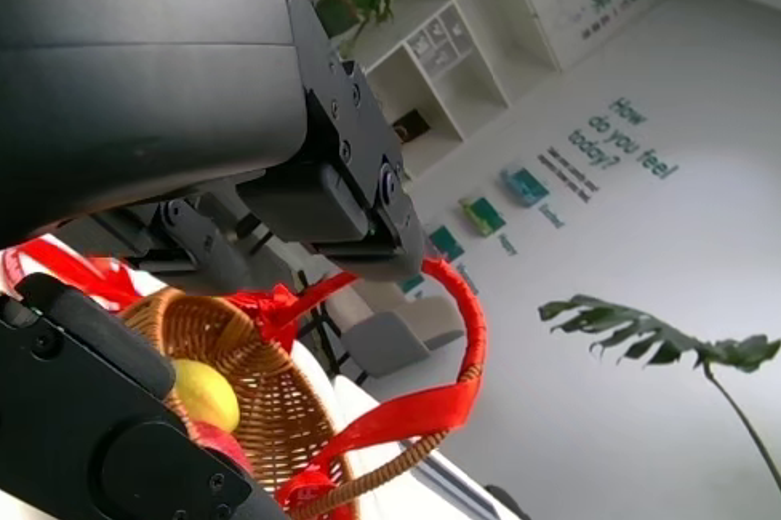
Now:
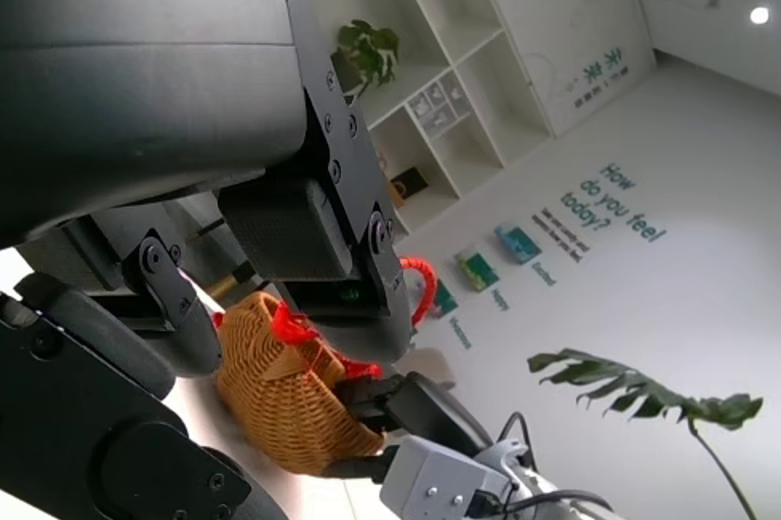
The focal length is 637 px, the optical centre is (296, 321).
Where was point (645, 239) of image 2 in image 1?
[656, 176]
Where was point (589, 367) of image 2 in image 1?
[601, 313]
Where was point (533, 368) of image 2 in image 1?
[544, 317]
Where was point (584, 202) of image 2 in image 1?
[593, 139]
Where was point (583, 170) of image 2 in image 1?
[591, 106]
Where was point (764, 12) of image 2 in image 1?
out of view
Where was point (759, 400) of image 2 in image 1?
[777, 342]
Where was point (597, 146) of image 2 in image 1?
[606, 80]
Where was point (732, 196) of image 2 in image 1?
[747, 127]
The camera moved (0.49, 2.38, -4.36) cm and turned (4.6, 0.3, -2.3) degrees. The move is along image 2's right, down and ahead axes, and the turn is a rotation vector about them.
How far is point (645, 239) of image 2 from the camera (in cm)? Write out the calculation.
In image 1: (656, 176)
Lens distortion: small
With the camera's turn undone = (656, 176) rotated by (-4.6, -0.3, 2.3) degrees = (651, 243)
Shift in x = 651 − 645 = 6 px, too small to triangulate
Estimated depth ≈ 310.4 cm
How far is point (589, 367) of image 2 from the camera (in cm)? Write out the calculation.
In image 1: (601, 313)
Lens distortion: small
With the camera's turn undone = (601, 313) rotated by (-4.6, -0.3, 2.3) degrees = (597, 376)
Shift in y = 376 − 367 = 9 px, too small to triangulate
Estimated depth ≈ 191.3 cm
